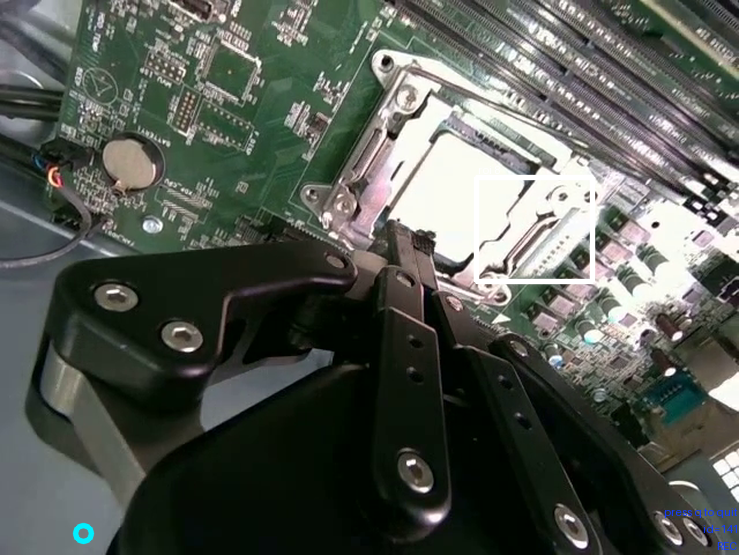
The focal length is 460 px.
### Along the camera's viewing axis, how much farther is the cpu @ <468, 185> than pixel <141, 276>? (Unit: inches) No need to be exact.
4 inches

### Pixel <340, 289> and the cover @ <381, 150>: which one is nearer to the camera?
Pixel <340, 289>

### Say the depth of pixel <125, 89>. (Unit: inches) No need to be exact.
6 inches

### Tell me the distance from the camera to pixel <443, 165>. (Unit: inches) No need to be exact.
7 inches

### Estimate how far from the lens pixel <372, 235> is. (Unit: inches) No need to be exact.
7 inches

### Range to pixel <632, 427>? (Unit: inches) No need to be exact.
9 inches

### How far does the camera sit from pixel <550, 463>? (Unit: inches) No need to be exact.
3 inches

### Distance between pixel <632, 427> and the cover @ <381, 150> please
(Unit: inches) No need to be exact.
7 inches

